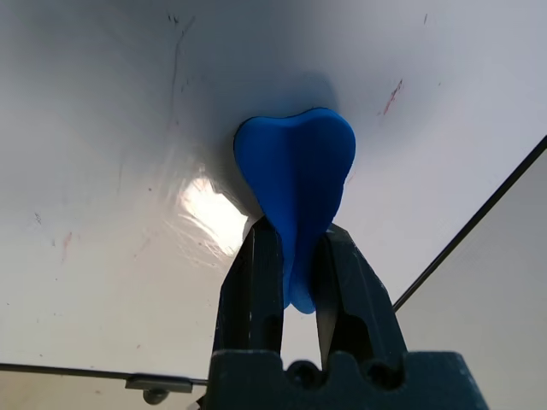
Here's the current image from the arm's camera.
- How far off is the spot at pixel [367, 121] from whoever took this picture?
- The camera is separated from the spot at pixel [367, 121] by 123 millimetres.
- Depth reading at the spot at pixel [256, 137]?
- The distance between the lens and the spot at pixel [256, 137] is 97 millimetres.
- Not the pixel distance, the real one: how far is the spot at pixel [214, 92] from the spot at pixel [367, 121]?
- The real-world distance between the spot at pixel [214, 92] and the spot at pixel [367, 121] is approximately 56 millimetres.
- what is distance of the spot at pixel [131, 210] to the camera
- In this image, the depth of the spot at pixel [131, 210] is roughly 127 millimetres.
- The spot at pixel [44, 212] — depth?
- Looking through the camera, the spot at pixel [44, 212] is about 120 millimetres away.
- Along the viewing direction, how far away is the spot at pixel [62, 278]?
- The spot at pixel [62, 278] sits 140 millimetres from the camera.
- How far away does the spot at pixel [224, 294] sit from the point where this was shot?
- The camera sees the spot at pixel [224, 294] at a depth of 88 millimetres.
